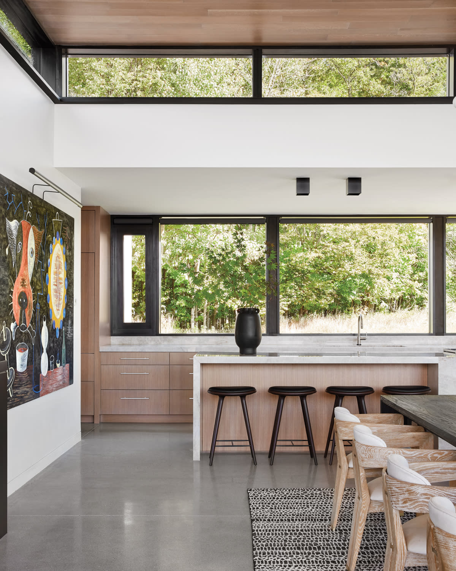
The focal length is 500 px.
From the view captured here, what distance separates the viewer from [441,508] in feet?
4.54

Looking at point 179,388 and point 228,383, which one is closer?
point 228,383

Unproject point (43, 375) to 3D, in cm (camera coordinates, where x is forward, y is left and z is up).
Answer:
(412, 152, -74)

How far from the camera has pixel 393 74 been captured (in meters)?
4.61

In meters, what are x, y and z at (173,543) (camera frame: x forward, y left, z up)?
(2.79, 0.30, -1.44)

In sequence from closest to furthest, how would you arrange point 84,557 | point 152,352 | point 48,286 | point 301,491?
point 84,557
point 301,491
point 48,286
point 152,352

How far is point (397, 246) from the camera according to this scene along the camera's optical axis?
22.0 ft

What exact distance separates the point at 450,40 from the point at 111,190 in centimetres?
358

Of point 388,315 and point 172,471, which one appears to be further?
point 388,315

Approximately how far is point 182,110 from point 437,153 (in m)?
2.30

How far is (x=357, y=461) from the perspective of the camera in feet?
7.89

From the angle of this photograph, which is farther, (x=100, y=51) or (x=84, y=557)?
(x=100, y=51)

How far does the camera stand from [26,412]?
3.81 m

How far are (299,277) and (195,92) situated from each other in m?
2.98

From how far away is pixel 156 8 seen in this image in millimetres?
4027

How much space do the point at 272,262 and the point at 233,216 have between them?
0.81 m

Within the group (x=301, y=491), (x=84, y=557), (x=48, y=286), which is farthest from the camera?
(x=48, y=286)

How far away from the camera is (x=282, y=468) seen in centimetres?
419

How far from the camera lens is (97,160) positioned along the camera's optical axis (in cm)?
445

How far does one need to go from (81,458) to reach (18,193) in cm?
240

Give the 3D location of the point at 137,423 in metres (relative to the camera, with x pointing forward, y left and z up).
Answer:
(6.03, 1.09, -1.66)

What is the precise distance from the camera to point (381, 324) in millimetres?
6668

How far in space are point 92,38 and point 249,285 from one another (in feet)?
9.56
